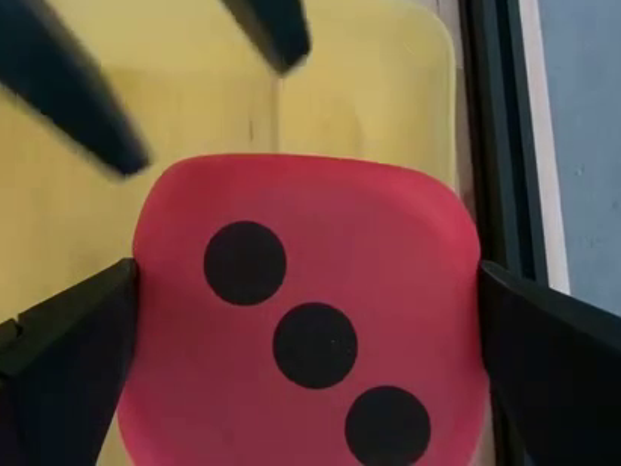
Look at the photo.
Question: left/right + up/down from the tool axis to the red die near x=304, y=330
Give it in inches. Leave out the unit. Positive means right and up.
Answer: -0.1, -0.2

